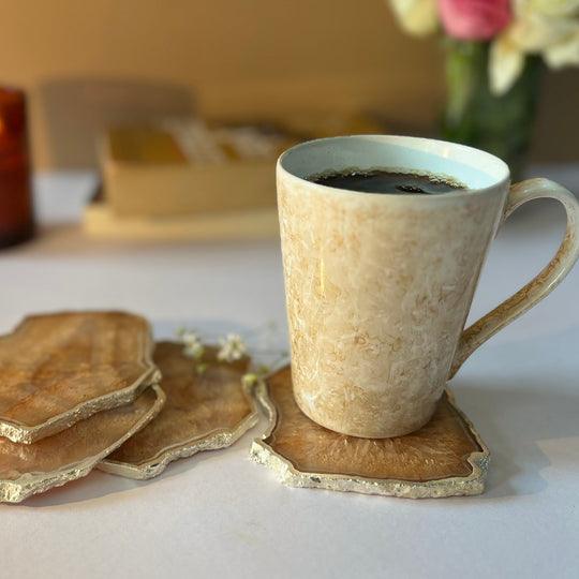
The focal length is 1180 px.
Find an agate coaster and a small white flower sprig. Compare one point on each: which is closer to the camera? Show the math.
Agate coaster: pixel (370, 459), depth ≈ 47.3 cm
Small white flower sprig: pixel (226, 354), depth ≈ 54.9 cm
Compare the depths: 47.3 < 54.9
Closer: agate coaster
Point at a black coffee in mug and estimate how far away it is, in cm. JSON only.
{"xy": [387, 181], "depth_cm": 49.0}
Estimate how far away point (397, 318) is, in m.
0.46
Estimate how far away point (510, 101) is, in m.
0.72
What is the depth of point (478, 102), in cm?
72.6
